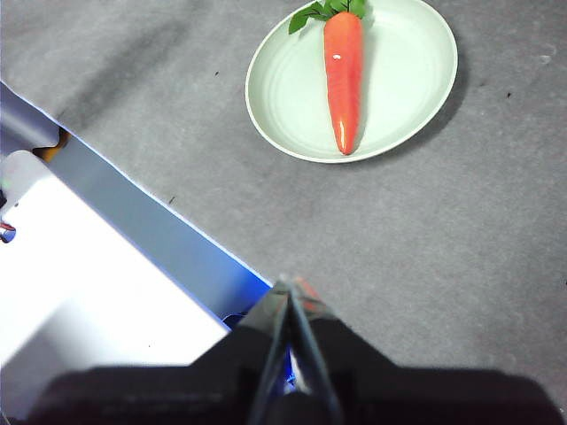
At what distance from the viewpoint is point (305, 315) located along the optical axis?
102mm

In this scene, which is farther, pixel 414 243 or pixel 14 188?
pixel 14 188

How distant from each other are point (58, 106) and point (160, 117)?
0.16m

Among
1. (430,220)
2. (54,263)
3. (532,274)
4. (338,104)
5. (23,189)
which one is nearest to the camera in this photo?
(532,274)

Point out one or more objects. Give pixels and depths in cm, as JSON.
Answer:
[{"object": "plate", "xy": [407, 72], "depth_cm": 38.2}, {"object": "carrot", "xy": [345, 74], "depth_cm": 36.5}]

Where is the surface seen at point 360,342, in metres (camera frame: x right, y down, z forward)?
(0.016, 0.030, 0.090)

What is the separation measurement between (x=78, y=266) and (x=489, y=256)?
382mm

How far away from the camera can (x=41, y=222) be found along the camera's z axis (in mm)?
446

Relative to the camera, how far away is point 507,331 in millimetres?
284

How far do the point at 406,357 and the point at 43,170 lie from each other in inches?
17.83

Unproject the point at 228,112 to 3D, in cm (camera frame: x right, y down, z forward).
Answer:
(-6.8, -10.8, 43.3)

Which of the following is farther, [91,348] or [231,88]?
[231,88]

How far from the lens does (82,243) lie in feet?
1.38

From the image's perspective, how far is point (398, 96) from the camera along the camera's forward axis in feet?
1.23

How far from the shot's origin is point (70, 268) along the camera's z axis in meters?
0.41

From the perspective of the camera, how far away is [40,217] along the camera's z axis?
0.45 m

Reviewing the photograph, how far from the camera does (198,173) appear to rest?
41.3 cm

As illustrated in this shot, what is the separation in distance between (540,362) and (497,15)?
12.26 inches
